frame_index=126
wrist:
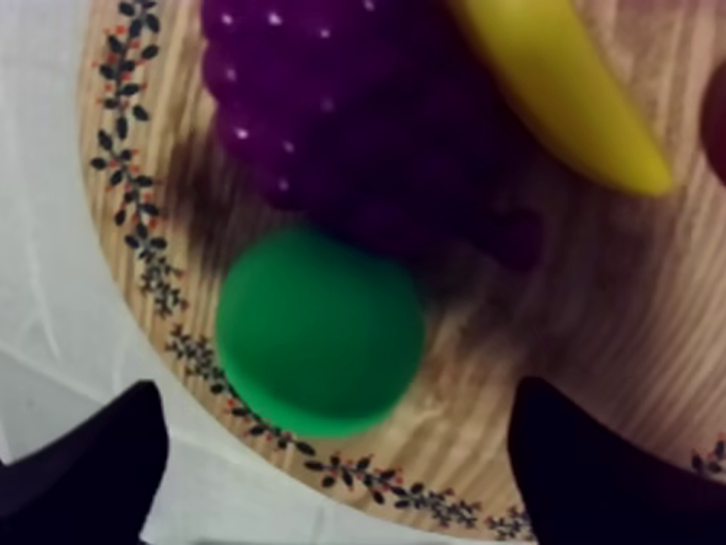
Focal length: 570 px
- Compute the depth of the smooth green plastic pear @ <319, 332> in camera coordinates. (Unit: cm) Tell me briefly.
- 15.1 centimetres from the camera.
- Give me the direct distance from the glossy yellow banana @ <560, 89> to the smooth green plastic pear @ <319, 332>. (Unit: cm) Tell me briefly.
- Around 8.8 centimetres, point to point.
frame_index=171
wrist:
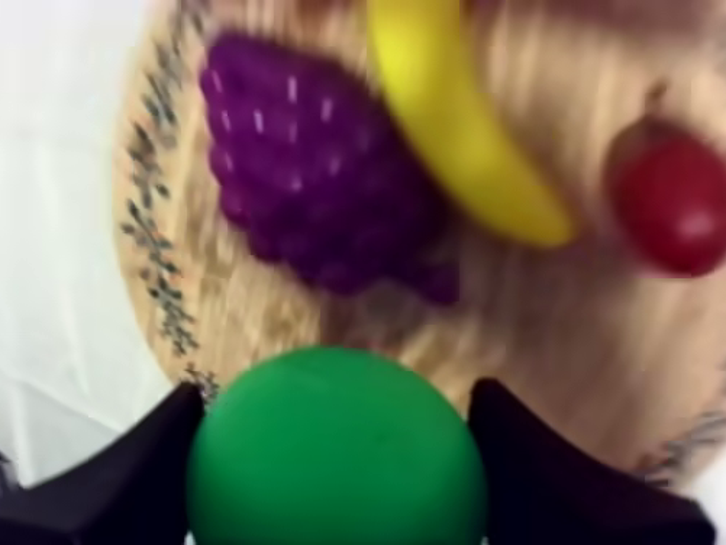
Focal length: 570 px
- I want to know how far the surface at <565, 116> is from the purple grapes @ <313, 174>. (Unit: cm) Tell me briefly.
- I get 9.5 centimetres.
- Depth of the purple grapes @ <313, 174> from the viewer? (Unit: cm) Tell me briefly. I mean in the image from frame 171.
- Close to 18.0 centimetres.
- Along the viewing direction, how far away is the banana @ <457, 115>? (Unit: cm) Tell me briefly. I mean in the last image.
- Its depth is about 17.1 centimetres.
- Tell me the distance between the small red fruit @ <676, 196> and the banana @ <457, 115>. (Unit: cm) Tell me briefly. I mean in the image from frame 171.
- Just about 7.4 centimetres.
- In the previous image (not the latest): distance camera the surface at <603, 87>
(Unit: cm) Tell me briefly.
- Looks like 12.3 centimetres.
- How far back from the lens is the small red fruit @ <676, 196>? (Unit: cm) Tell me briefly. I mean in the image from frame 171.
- Looks like 15.3 centimetres.
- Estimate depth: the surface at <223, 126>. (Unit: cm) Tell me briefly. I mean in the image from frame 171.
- The camera is 18.6 centimetres from the surface at <223, 126>.
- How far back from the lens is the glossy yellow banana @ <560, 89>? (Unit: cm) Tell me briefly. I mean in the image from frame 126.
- I'd estimate 12.3 centimetres.
